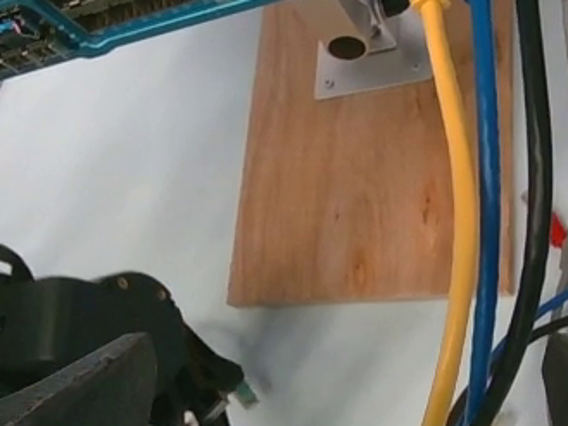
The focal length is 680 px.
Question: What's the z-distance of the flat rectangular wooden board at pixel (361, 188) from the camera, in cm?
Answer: ~50.1cm.

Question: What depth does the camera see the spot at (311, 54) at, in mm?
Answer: ~570mm.

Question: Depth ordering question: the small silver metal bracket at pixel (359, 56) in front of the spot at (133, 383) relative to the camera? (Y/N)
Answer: N.

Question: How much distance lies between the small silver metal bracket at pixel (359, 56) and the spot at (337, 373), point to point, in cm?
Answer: ~24.5cm.

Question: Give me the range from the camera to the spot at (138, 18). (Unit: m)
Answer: ~0.281m.

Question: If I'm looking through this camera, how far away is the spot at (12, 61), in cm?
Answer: ~30.6cm.

